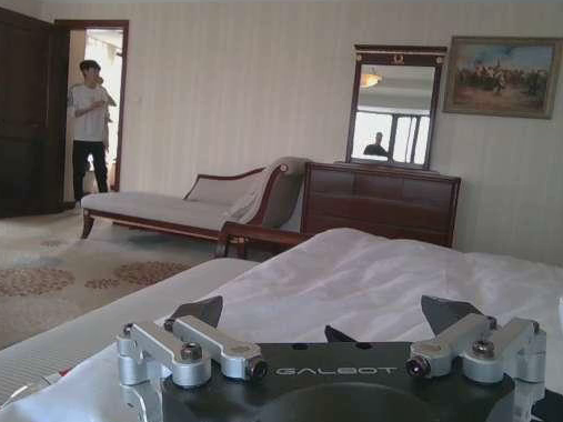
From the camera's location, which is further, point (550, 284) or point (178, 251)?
point (178, 251)

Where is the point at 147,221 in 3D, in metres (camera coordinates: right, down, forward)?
(-1.069, 0.083, 3.534)

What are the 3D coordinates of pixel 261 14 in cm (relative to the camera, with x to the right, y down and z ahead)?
(-17.6, -172.2, 381.9)

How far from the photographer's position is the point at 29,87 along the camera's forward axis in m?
4.263

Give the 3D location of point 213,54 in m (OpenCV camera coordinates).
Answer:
(-0.618, -1.426, 3.996)

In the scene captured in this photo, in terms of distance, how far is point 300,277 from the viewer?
1086 mm

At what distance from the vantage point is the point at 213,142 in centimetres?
407.8

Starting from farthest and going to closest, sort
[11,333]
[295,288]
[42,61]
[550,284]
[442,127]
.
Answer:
[42,61]
[442,127]
[11,333]
[550,284]
[295,288]

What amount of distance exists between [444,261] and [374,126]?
2346 mm

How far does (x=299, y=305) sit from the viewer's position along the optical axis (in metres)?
0.878

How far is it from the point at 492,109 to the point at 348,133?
1.134 metres

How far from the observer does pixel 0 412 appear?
447 mm

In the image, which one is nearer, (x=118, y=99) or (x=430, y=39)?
(x=430, y=39)

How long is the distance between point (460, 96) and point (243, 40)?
1.920 m

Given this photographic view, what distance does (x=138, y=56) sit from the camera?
423.7 centimetres

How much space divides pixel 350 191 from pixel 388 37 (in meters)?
1.343

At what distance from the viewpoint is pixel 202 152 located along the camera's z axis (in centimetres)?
412.5

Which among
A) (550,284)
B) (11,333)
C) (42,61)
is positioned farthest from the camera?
(42,61)

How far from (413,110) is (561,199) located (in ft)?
4.263

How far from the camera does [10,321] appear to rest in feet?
6.879

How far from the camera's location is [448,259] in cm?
144.0

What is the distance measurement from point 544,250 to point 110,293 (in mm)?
3095

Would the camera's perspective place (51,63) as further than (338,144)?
Yes
